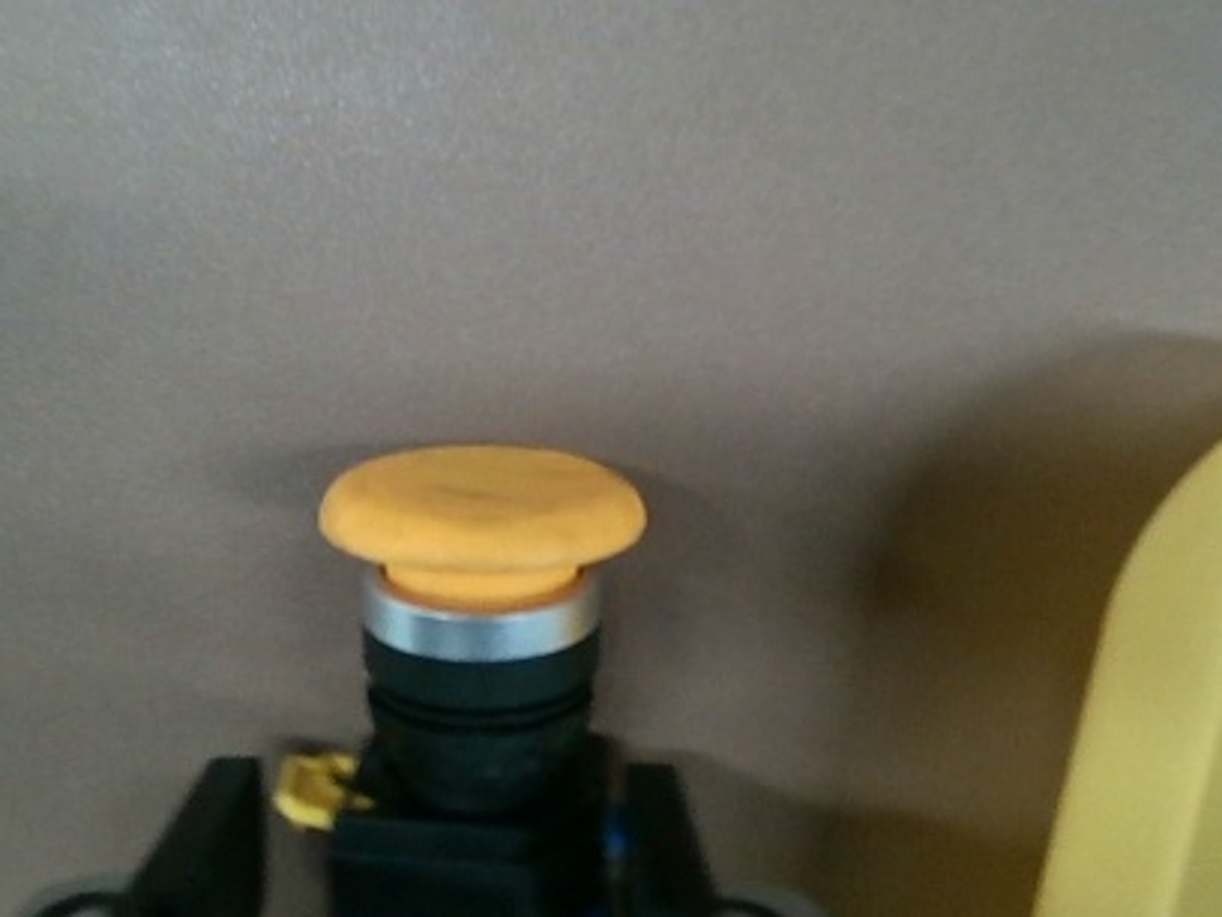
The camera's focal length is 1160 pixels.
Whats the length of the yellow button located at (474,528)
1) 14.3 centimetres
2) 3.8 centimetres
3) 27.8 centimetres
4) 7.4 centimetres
2
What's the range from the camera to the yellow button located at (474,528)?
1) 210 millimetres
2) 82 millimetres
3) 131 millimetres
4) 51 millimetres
3
